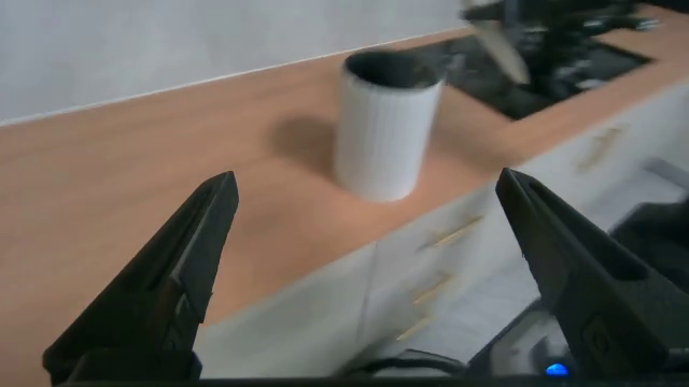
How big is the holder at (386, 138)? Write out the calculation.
True span ≈ 22.8 cm
Edges: (381, 201), (395, 51)
Span in the image = √((395 - 381)² + (201 - 51)²) = 151 px
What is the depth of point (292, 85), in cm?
82.8
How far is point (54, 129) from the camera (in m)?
0.65
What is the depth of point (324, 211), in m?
0.54
